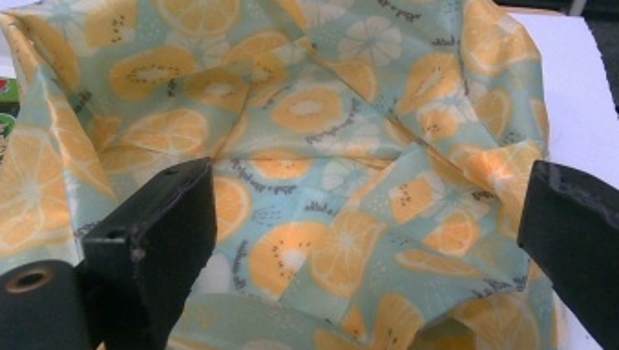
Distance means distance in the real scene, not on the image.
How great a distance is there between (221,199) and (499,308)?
0.525ft

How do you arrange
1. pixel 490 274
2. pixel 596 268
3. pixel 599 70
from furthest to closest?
pixel 599 70
pixel 490 274
pixel 596 268

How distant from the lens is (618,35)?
1.513 metres

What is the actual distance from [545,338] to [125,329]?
5.47 inches

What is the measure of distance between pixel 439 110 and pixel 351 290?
10.4cm

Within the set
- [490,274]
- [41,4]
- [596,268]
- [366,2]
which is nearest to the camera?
[596,268]

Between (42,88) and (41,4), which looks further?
(41,4)

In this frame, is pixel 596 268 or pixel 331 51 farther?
pixel 331 51

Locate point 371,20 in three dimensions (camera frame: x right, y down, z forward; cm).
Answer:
(3.6, -8.8, 22.2)

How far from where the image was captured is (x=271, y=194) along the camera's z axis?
239 mm

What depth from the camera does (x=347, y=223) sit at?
192mm

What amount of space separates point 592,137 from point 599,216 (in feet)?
0.711

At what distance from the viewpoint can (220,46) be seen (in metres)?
0.232

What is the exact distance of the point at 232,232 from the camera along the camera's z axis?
0.222 meters

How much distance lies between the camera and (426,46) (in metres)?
0.229

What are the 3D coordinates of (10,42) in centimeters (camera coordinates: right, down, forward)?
(-12.5, -5.6, 16.9)

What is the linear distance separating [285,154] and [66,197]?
0.431 feet

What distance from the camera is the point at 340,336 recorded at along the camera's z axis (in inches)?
5.61

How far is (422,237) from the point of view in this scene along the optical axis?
176 millimetres

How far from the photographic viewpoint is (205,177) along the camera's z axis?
9.2cm

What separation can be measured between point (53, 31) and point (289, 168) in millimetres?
138

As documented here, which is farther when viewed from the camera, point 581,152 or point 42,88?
point 581,152

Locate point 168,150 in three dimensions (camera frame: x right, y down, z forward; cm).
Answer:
(-7.6, -1.4, 21.9)
